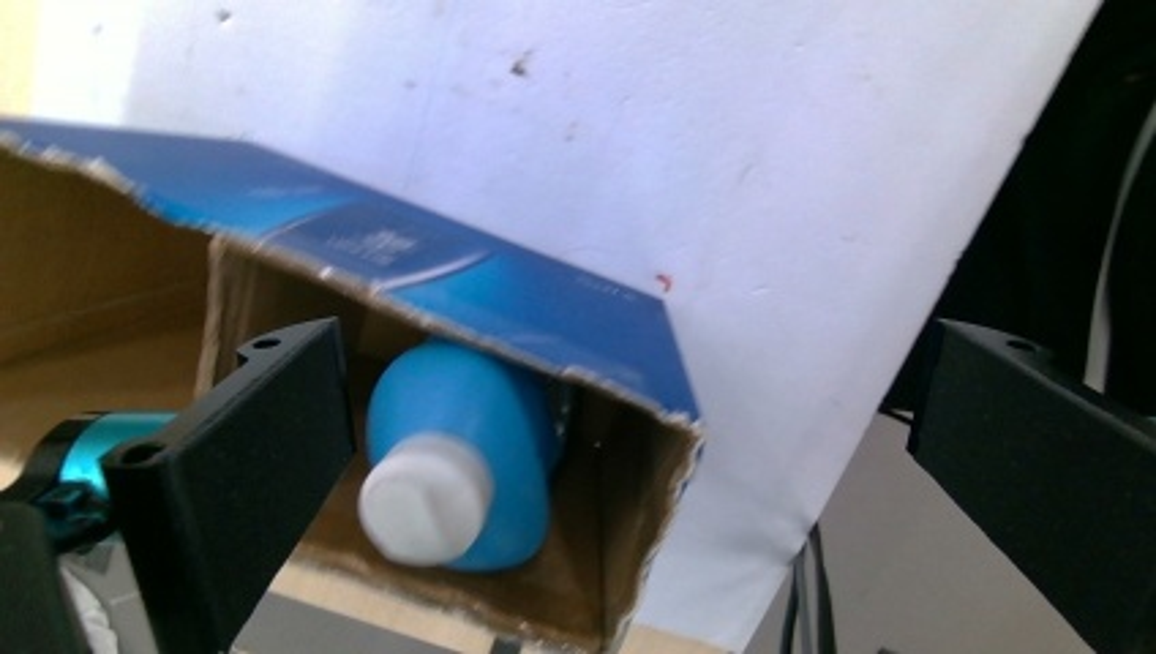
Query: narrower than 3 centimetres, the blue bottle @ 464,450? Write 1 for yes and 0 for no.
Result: 0
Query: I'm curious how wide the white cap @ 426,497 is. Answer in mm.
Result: 34 millimetres.
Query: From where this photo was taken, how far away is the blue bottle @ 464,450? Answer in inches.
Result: 6.3 inches.
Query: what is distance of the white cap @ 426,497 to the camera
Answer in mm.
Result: 145 millimetres.
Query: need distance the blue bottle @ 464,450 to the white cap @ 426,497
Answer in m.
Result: 0.018 metres.
